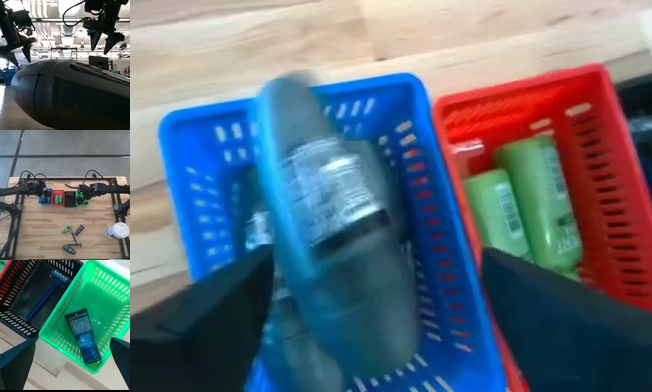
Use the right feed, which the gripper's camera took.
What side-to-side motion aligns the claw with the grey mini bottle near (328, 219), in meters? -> 0.017 to the left
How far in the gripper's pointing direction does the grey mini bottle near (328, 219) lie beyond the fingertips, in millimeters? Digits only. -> 24
